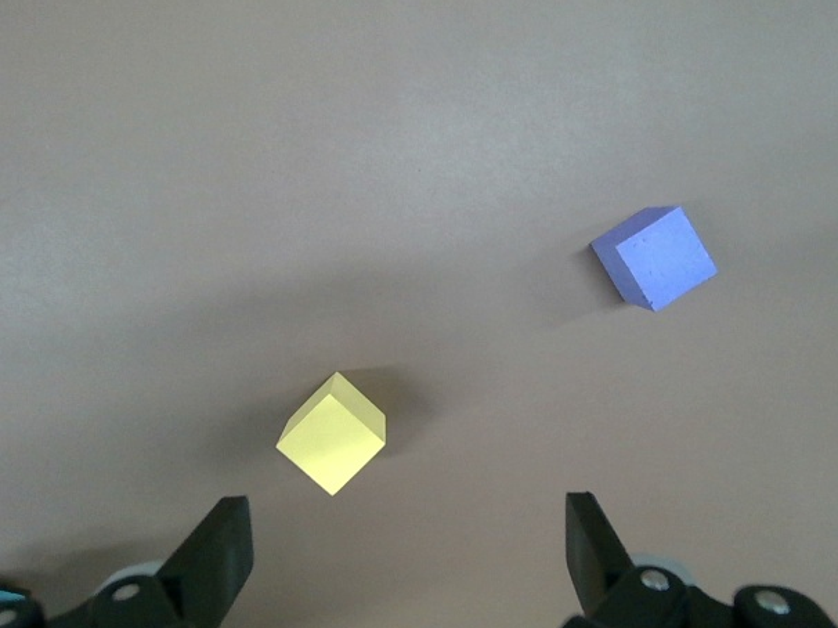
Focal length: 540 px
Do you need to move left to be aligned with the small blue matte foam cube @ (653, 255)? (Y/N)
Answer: N
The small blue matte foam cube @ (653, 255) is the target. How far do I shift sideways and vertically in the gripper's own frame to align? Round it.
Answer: right by 17 cm / up by 7 cm
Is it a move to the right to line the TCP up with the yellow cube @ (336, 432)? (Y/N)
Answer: N
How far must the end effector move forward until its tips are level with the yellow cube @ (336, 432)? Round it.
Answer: 24 cm
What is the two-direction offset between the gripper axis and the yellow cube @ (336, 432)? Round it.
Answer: left by 7 cm / down by 6 cm
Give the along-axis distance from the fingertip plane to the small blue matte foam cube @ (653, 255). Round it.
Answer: 25 cm
